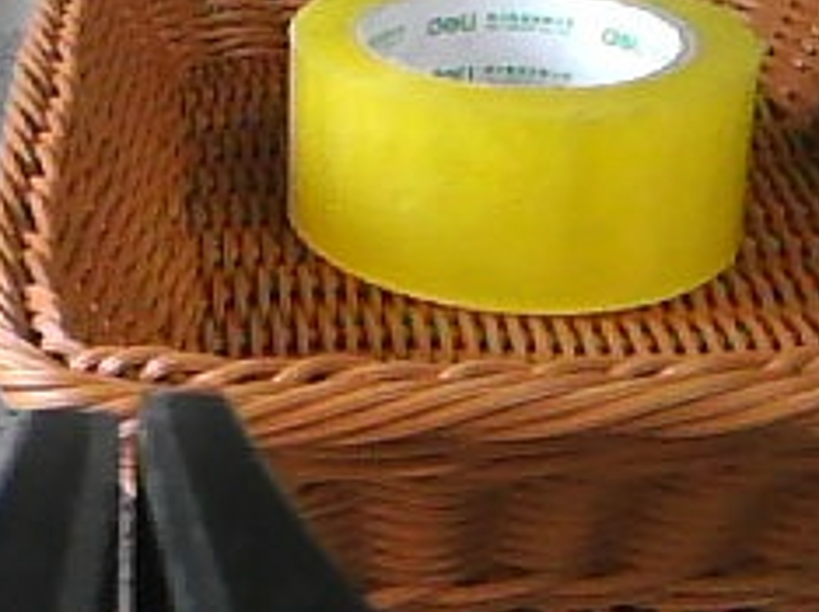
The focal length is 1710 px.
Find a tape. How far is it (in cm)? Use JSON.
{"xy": [526, 138], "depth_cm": 37.5}
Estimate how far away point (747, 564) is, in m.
0.294
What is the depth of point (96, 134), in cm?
40.0
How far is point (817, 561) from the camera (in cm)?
29.2
